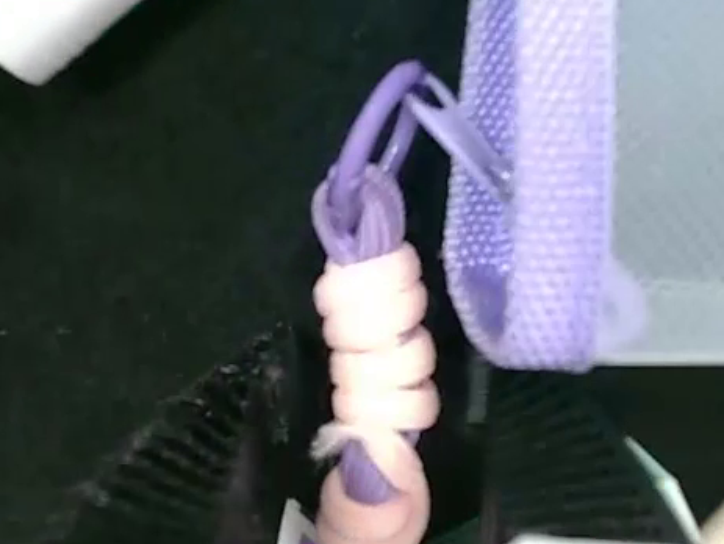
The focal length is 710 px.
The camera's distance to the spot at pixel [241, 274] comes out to 12 centimetres.
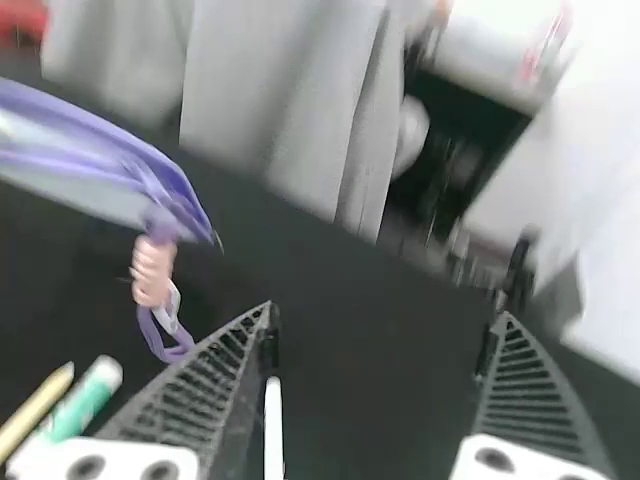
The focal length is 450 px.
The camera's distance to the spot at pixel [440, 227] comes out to 169 centimetres.
